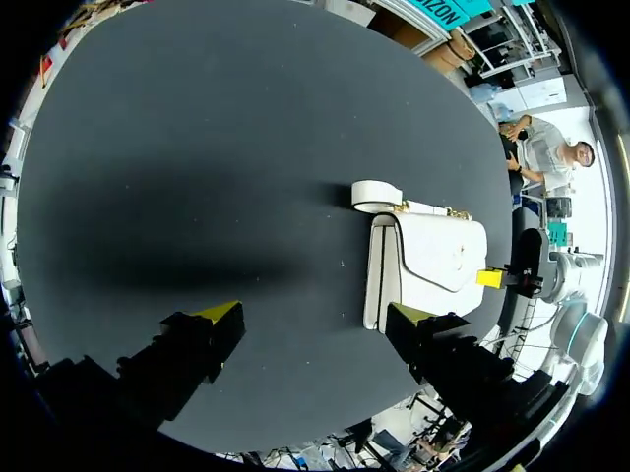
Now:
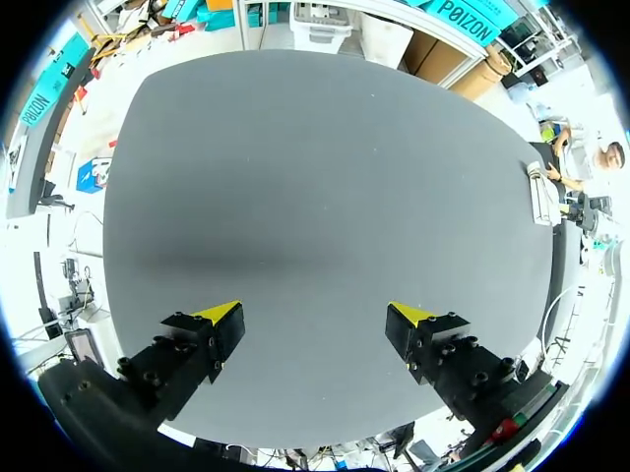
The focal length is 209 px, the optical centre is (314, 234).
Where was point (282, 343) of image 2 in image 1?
[148, 302]
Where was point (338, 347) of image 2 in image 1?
hidden
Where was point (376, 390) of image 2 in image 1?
[293, 385]
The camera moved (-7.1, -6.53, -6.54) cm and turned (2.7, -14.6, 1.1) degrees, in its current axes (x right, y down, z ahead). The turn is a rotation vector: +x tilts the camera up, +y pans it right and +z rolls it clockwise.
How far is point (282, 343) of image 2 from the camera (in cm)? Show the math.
Same point in image 1: (148, 302)
Lens distortion: too large to triangulate
Estimated depth ≈ 23.5 cm
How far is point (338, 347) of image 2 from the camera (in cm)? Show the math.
Same point in image 1: hidden, so can't triangulate
Estimated depth ≈ 24.5 cm
